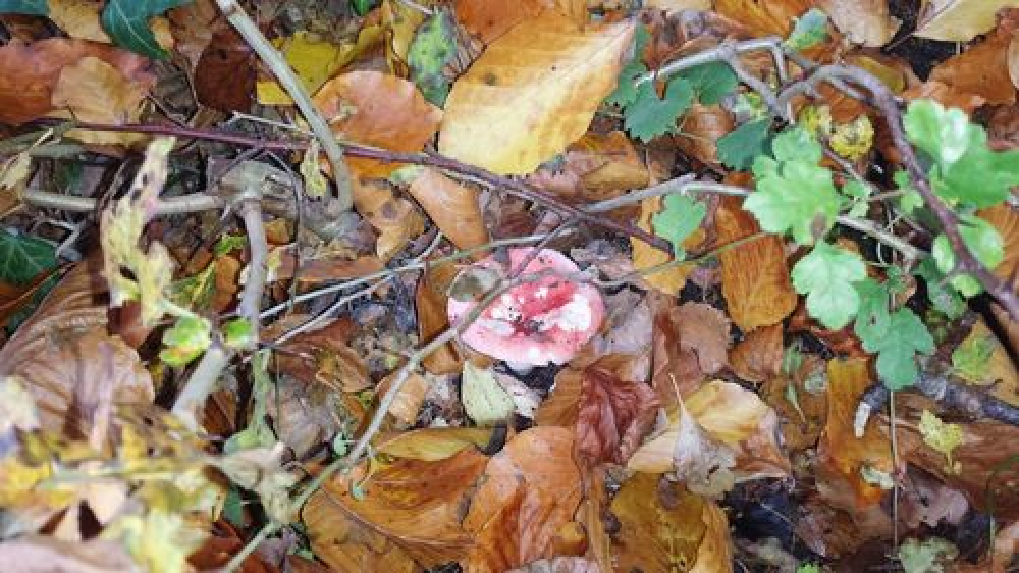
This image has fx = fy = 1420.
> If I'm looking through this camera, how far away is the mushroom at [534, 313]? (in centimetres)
about 53.4 cm
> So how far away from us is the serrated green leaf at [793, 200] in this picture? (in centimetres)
about 41.1 cm
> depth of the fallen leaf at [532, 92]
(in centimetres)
about 50.5 cm
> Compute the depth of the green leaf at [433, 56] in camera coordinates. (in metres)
about 0.514 m
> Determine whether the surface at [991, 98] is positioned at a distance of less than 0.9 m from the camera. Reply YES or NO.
YES
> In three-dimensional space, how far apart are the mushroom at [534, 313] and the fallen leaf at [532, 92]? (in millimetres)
about 84 mm
